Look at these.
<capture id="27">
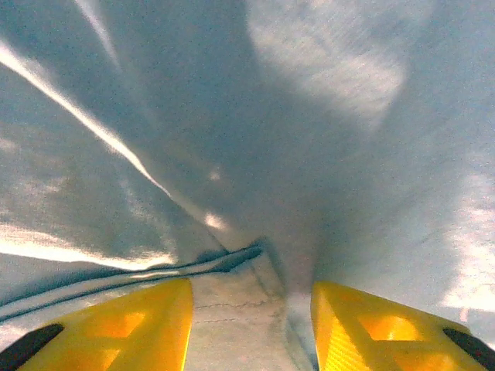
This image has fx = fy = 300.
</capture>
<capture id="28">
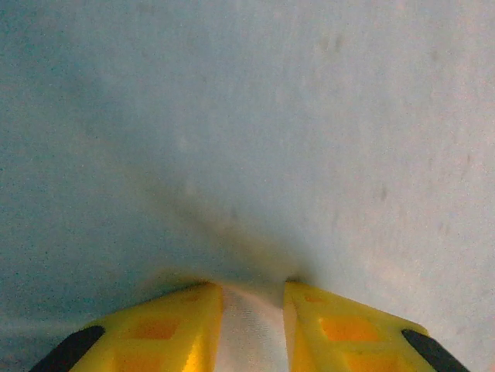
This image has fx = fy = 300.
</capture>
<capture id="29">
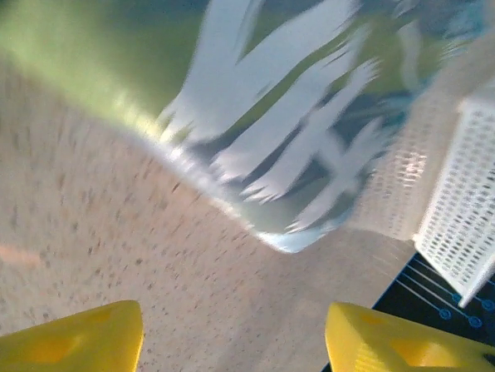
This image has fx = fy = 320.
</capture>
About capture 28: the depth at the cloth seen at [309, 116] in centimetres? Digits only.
8.6

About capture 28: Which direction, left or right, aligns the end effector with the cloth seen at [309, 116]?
right

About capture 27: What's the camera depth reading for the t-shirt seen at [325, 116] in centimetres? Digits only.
7.0

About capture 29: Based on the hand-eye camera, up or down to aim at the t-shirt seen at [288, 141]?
up

